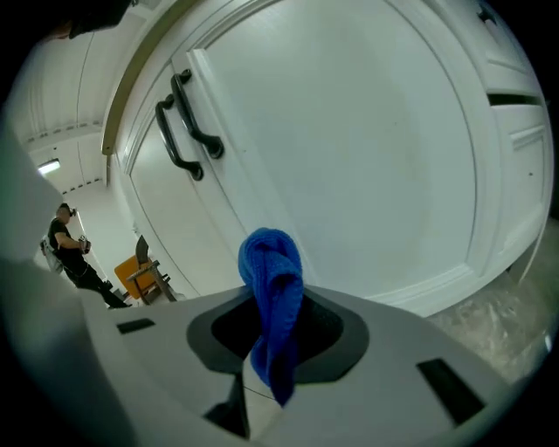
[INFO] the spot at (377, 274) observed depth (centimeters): 12.0
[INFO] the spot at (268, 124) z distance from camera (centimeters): 9.6
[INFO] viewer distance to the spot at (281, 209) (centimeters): 12.4
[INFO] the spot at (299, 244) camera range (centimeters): 13.3
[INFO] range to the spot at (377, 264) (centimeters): 11.5
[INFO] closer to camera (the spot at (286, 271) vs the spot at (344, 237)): spot at (286, 271)
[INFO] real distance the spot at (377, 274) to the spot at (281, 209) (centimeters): 12.7
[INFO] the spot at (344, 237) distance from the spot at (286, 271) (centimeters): 6.9
